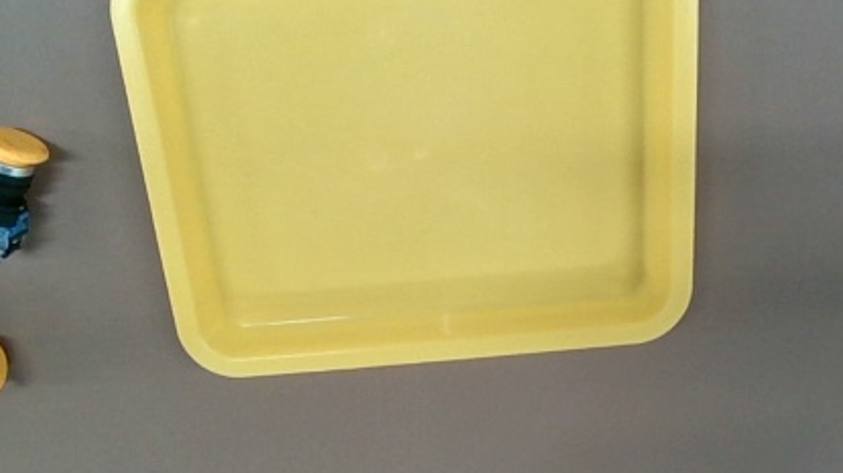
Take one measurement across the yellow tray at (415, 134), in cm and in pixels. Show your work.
Physical span: about 33.3 cm
Opposite edges: (143, 167), (696, 119)
Apparent span = sqrt((696 - 143)^2 + (167 - 119)^2) = 555 px
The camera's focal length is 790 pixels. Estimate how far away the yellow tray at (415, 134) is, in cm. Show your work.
Distance = focal length * physical span / apparent span = 790 * 33.3 / 555 = 47.4 cm
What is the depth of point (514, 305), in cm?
53.5
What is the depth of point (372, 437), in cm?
56.6
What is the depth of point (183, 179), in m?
0.487
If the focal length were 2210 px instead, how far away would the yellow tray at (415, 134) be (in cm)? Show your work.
Distance = focal length * physical span / apparent span = 2210 * 33.3 / 555 = 132.6 cm
